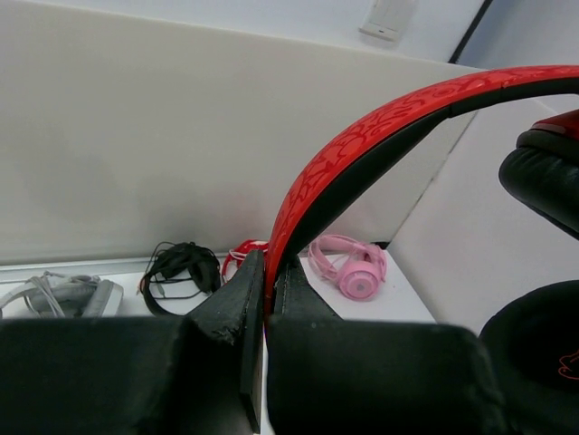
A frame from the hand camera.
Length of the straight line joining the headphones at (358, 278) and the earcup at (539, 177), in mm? Around 768 millimetres, point to point.
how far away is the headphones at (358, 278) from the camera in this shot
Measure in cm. 86.1 centimetres.
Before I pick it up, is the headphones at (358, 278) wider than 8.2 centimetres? Yes.
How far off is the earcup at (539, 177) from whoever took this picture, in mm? Its depth is about 114 millimetres.
